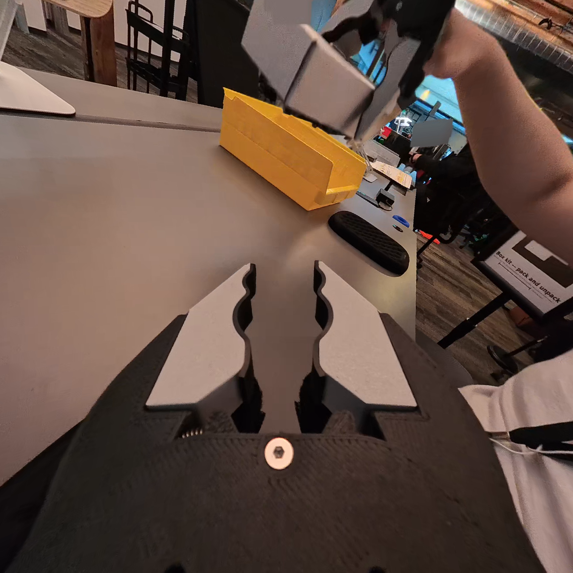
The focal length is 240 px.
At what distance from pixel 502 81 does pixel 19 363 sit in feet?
1.776

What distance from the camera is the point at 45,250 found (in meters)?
0.193

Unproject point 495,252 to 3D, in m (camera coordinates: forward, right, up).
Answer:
(0.686, 0.597, 0.098)

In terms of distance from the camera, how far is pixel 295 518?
1.65 inches

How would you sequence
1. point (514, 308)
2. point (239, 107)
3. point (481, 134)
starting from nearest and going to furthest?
point (481, 134)
point (239, 107)
point (514, 308)

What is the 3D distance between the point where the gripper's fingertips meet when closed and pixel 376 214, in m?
0.634

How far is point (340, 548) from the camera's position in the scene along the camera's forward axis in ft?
0.128

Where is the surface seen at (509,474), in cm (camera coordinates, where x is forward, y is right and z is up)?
(22.7, 21.0, -17.8)

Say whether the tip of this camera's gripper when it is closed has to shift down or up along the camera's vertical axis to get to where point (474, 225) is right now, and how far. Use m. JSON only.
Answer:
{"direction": "up", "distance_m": 1.035}

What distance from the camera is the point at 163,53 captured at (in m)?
1.539

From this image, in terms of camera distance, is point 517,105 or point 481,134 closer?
point 517,105

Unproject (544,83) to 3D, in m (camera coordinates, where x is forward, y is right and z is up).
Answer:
(4.208, 4.510, 3.554)

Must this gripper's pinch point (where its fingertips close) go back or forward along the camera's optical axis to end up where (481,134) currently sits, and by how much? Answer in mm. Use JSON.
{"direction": "forward", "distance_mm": 184}

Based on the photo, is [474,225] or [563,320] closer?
[563,320]

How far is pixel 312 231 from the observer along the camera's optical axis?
43.6cm

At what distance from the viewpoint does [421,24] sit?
0.811 ft

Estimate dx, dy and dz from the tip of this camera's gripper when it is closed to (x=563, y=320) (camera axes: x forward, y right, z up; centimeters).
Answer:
(45.3, 70.0, -9.9)

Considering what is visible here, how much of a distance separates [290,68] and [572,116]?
23.662ft

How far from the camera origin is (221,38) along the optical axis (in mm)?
861

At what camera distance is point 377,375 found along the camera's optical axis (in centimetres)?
7.0

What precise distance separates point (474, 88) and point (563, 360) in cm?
35.1

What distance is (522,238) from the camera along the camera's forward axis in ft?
2.087

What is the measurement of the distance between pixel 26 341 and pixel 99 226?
0.425 ft

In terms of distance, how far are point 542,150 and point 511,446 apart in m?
0.364

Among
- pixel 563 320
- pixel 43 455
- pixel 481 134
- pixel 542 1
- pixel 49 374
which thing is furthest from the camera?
pixel 542 1

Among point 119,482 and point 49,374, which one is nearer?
point 119,482

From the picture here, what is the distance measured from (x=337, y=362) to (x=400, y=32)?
37.2 cm
